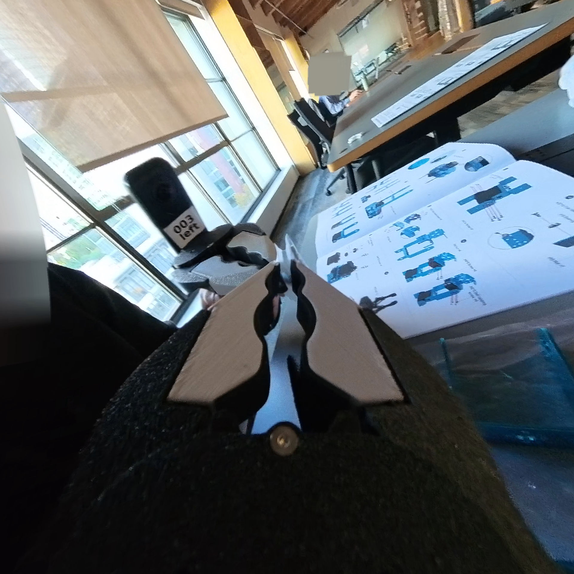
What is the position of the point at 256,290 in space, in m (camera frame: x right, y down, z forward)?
(-0.013, 0.001, 0.105)

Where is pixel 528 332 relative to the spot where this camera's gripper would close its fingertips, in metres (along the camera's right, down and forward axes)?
(0.174, 0.048, 0.020)

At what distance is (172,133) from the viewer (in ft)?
7.19

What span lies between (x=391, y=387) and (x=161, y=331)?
45.7cm

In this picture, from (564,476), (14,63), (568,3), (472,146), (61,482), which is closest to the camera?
(564,476)

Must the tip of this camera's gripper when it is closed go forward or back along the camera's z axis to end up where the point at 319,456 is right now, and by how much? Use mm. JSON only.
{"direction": "back", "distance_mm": 103}

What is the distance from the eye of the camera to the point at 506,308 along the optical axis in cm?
19.2

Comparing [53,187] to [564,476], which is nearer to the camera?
[564,476]

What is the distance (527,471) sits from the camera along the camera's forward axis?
128 millimetres

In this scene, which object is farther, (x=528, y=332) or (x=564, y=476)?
(x=528, y=332)

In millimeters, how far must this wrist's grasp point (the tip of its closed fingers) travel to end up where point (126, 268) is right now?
2022

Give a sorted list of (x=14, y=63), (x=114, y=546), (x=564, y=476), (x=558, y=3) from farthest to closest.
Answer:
(x=14, y=63)
(x=558, y=3)
(x=564, y=476)
(x=114, y=546)

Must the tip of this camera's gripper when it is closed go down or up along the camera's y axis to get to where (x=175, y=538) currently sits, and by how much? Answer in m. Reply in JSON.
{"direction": "down", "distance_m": 0.056}

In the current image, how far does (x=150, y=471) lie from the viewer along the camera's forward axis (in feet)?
0.15

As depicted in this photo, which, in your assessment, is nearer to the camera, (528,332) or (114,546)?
(114,546)

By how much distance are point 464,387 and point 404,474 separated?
165mm

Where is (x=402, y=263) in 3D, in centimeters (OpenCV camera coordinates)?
(14.1, -2.8, 29.4)

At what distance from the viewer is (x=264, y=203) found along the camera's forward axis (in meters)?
3.36

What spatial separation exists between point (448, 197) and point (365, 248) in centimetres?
12.7

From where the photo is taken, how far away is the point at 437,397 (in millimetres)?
64

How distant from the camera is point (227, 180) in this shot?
3184 mm

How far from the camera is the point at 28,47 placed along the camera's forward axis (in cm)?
141.8

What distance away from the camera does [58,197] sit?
1.53 metres

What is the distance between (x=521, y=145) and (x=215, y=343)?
47.6 centimetres

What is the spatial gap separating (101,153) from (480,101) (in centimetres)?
203.6

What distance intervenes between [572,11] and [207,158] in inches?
119.28

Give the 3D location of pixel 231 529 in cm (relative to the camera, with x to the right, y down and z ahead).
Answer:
(-0.9, 4.0, 4.0)
